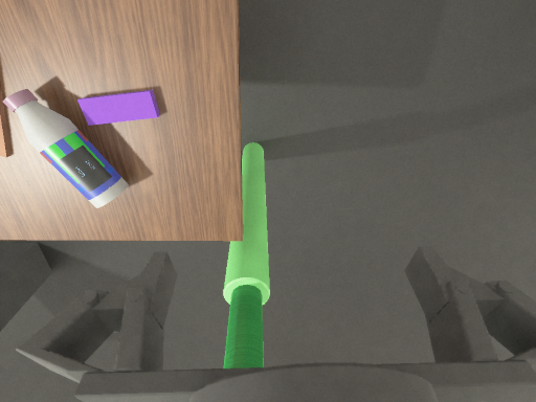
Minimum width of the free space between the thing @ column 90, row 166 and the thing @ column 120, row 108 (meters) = 0.014
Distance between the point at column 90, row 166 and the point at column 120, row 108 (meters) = 0.086
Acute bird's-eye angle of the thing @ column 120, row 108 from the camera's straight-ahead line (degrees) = 87
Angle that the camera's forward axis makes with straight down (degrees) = 31
